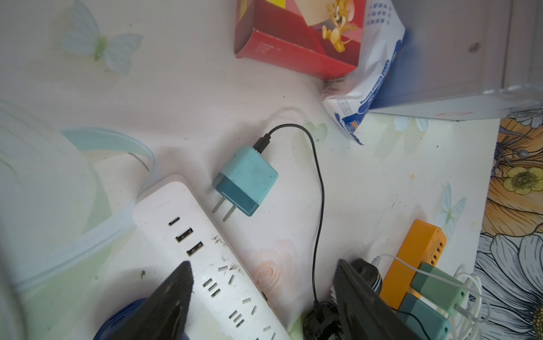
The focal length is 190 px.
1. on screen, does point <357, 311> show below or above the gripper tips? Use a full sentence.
Point <357, 311> appears below the gripper tips in the frame.
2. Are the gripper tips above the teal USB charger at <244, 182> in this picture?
No.
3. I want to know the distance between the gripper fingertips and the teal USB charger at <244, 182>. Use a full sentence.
The gap between the jaw tips and the teal USB charger at <244, 182> is about 7.5 cm.
